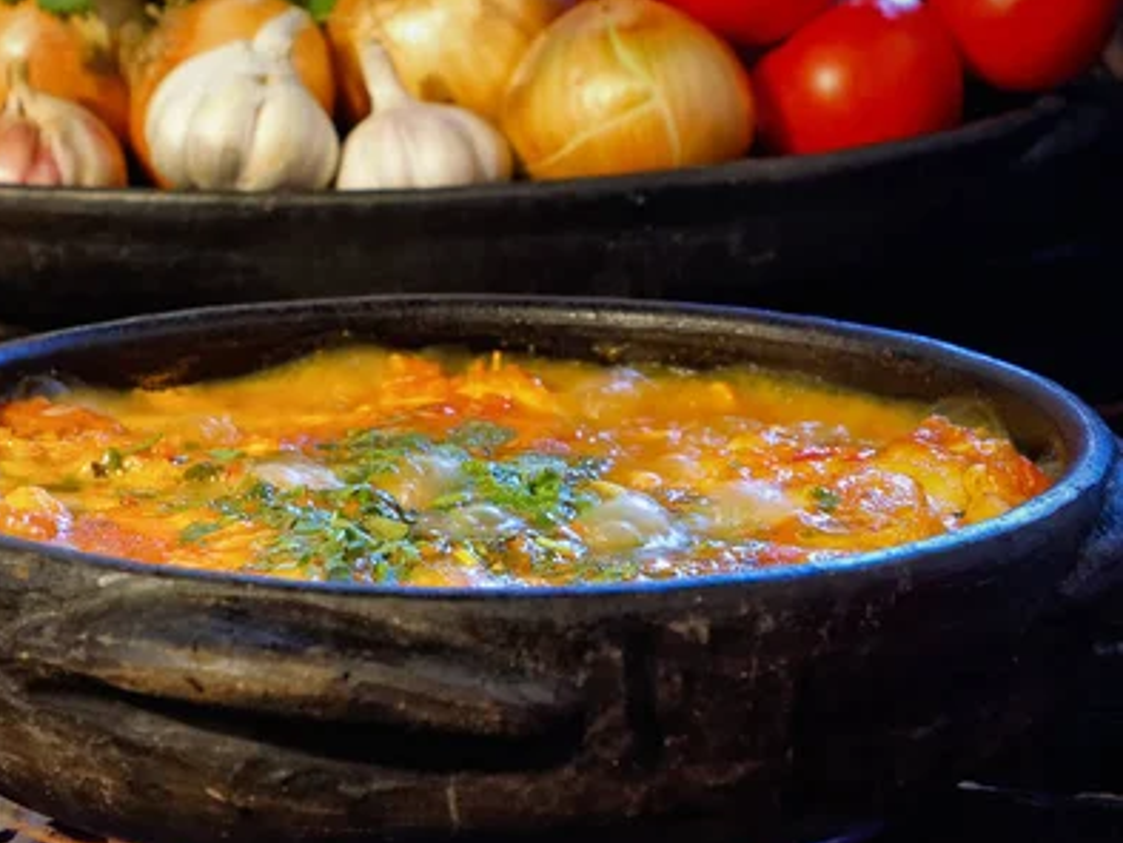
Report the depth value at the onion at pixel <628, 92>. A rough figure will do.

1.02 m.

